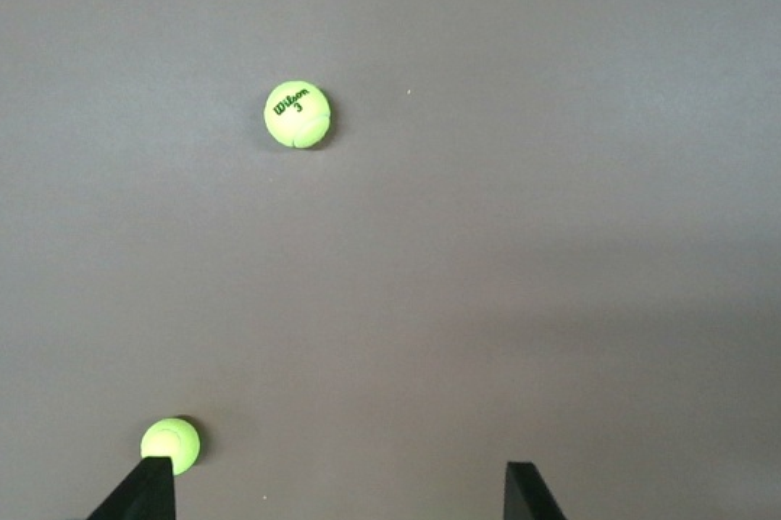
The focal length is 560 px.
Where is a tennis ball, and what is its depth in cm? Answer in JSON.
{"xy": [299, 115], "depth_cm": 57.3}
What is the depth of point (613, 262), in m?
0.65
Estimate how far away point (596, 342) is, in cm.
66.9
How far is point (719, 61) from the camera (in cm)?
60.4
